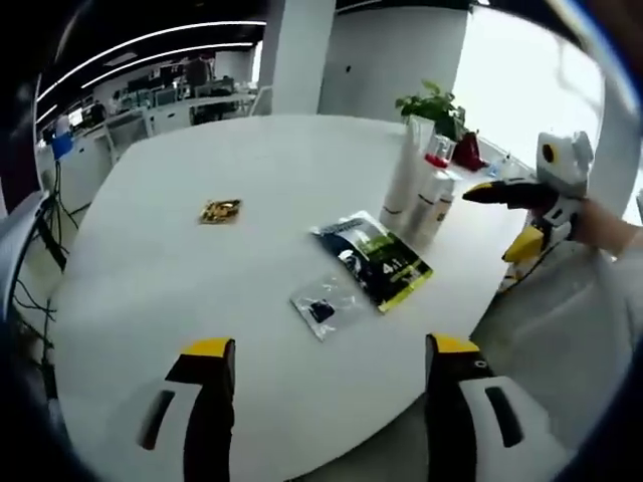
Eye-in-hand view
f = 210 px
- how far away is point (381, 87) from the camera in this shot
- ~90.6 inches.
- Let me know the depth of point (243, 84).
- ~132.9 inches.
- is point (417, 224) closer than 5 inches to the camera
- No.
